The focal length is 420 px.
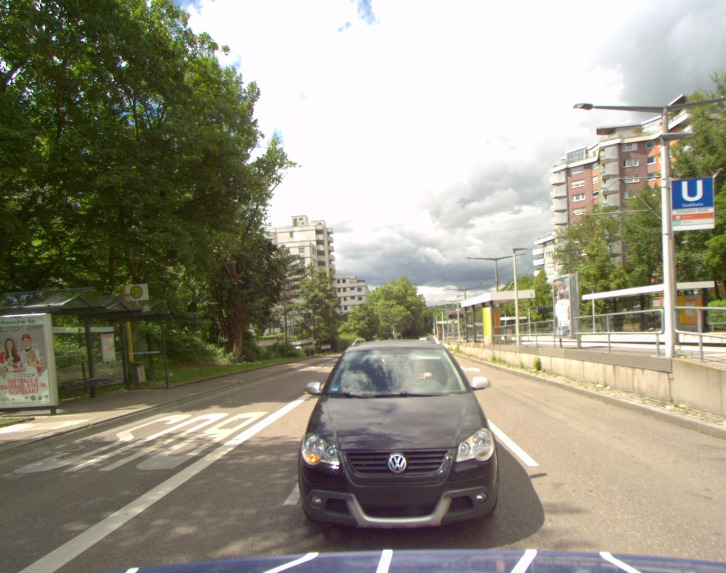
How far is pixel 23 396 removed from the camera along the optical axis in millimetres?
9292

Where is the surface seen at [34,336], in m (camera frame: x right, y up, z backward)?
(-6.93, -1.11, -9.37)

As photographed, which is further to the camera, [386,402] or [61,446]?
[61,446]

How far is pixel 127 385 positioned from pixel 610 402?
546 inches

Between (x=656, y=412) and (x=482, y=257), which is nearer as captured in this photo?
(x=656, y=412)

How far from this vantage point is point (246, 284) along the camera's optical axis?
30162 millimetres

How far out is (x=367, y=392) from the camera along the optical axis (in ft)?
16.5

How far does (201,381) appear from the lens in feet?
53.2

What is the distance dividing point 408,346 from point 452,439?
635 inches

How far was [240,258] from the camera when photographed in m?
28.3

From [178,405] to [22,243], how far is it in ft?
19.2

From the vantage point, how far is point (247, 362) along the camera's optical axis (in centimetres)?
2814

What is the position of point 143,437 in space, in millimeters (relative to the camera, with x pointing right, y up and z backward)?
(-4022, -2803, -7787)

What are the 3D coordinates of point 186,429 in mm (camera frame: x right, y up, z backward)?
(-3435, -2832, -8258)

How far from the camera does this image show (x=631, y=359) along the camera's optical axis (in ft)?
29.2

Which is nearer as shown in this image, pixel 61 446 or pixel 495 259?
pixel 61 446

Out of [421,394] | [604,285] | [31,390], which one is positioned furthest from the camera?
[604,285]

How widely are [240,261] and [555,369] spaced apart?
21.7 meters

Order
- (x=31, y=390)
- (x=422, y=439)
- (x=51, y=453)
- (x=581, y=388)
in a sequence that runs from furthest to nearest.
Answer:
(x=581, y=388), (x=31, y=390), (x=51, y=453), (x=422, y=439)

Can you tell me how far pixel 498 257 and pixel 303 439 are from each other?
4473 centimetres

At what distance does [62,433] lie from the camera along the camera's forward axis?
7806mm

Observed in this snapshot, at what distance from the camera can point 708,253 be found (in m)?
38.4

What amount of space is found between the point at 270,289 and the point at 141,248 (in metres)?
16.4
